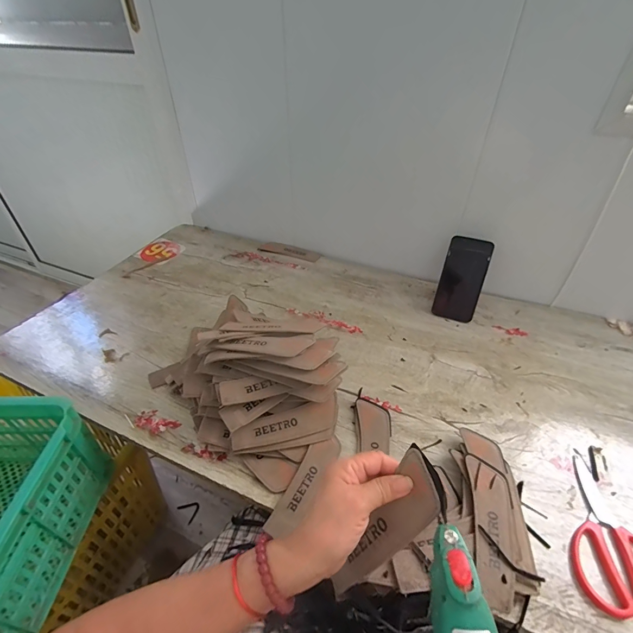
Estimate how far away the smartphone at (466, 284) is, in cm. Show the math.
Edges: (474, 238), (450, 319)
Physical size across the view ≈ 17.5 cm
Size in pixels = sqrt((474 - 450)^2 + (319 - 238)^2) = 84 px
Focal length ≈ 350 px
Distance from the camera = focal length * physical size / size in pixels = 350 * 17.5 / 84 = 72.9 cm
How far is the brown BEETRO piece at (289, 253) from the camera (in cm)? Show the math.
Edges: (260, 245), (319, 258)
Physical size across the view ≈ 16.2 cm
Size in pixels = sqrt((319 - 260)^2 + (258 - 245)^2) = 60 px
Distance from the camera = focal length * physical size / size in pixels = 350 * 16.2 / 60 = 94.5 cm
